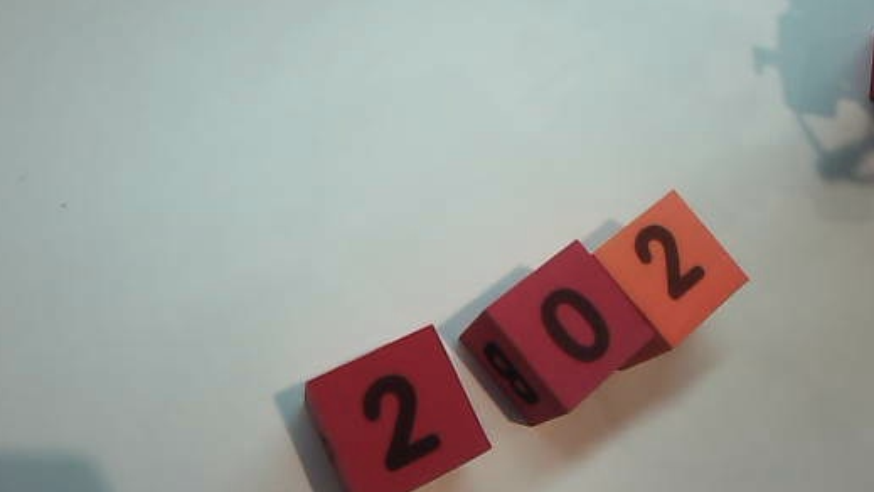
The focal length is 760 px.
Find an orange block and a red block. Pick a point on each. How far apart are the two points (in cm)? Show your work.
Orange block: pixel (666, 260), depth ≈ 31.3 cm
Red block: pixel (393, 415), depth ≈ 27.1 cm
Gap in the image plane ≈ 11.9 cm
Depth gap = 31.3 - 27.1 = 4.2 cm
Straight-line distance = √(gap in the image plane² + depth gap²) = √(11.9² + 4.2²) = 12.6 cm
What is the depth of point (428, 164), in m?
0.365
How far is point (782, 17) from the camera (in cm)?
45.5
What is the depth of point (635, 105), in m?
0.407
